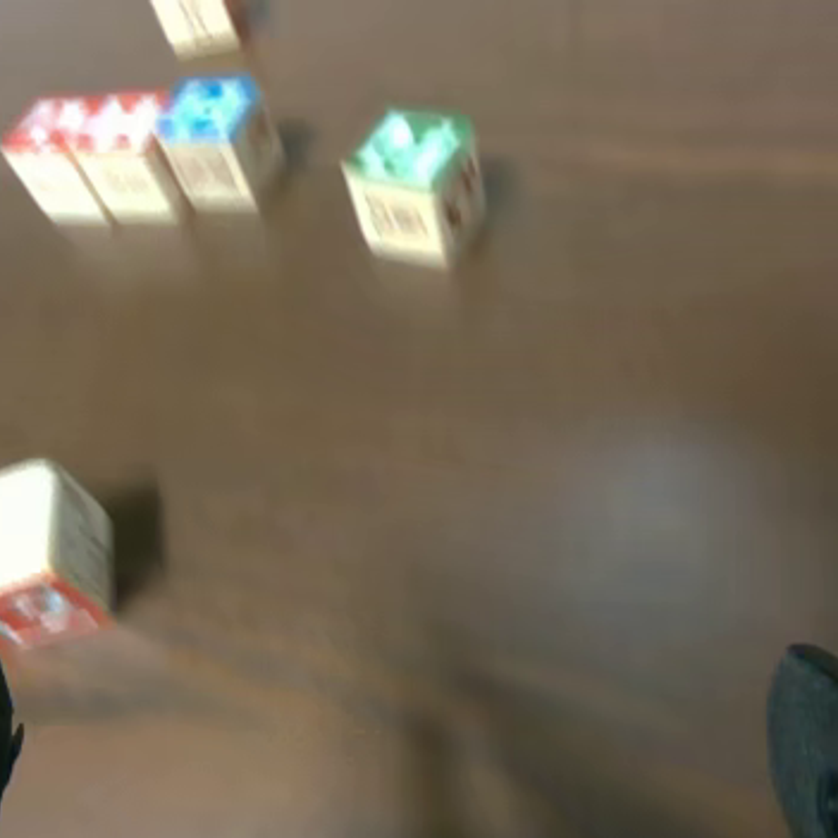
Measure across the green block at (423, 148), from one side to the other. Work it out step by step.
Physical size ≈ 3.0 cm
Opposite edges: (363, 144), (460, 152)
Apparent size = √((460 − 363)² + (152 − 144)²) = 97 px
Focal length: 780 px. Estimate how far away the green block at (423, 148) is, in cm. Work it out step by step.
Depth = focal length × physical size ÷ apparent size = 780 × 3.0 ÷ 97 = 24.1 cm
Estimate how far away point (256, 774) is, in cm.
16.4
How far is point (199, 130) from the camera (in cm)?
25.4
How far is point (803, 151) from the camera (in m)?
0.234
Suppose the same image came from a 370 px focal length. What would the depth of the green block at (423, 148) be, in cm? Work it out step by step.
Depth = focal length × physical size ÷ apparent size = 370 × 3.0 ÷ 97 = 11.4 cm
